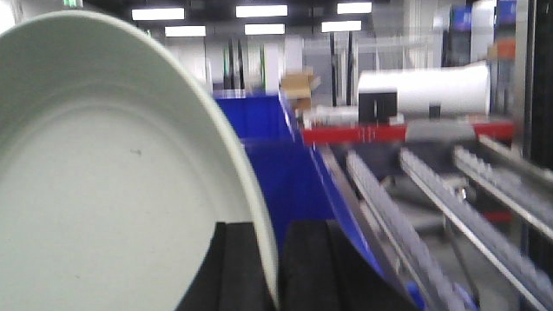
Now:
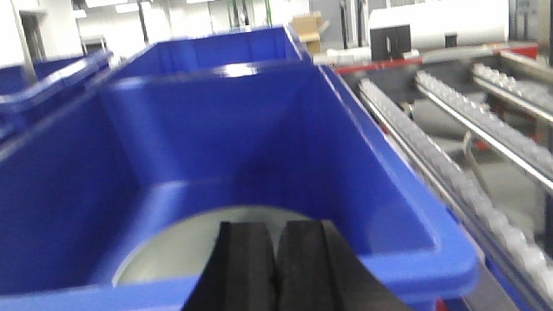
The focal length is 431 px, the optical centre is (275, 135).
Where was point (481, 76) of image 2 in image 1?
[460, 159]
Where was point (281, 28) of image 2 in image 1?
[276, 97]
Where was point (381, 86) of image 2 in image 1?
[366, 159]
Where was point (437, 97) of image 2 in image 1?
[418, 177]
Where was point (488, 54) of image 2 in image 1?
[467, 137]
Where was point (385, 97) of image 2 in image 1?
[368, 173]
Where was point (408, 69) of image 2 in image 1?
[392, 145]
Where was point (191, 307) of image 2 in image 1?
on the gripper
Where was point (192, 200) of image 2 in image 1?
hidden
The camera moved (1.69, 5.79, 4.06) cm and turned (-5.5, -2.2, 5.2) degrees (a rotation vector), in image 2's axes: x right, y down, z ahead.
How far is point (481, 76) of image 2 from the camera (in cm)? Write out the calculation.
Same point in image 1: (460, 159)
Lens distortion: small
With the camera's turn undone = (460, 159) rotated by (5.5, 2.2, -5.2) degrees = (480, 100)
Parallax in y = 100 − 76 = 24 px
Pixels from centre = 100 − 135 = -35 px
Depth = (focal length × move down − pixels from centre × move ahead) / parallax = (431 × 5.79 − (-35) × 4.06) / 24 = (2495.49 − (-142.1)) / 24 = 2637.59 / 24 = 109.9 cm
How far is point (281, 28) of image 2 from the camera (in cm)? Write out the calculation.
Same point in image 1: (276, 97)
Lens distortion: small
With the camera's turn undone = (276, 97) rotated by (5.5, 2.2, -5.2) degrees = (287, 54)
Parallax in y = 54 − 28 = 26 px
Pixels from centre = 54 − 135 = -81 px
Depth = (focal length × move down − pixels from centre × move ahead) / parallax = (431 × 5.79 − (-81) × 4.06) / 26 = (2495.49 − (-328.86)) / 26 = 2824.35 / 26 = 108.6 cm
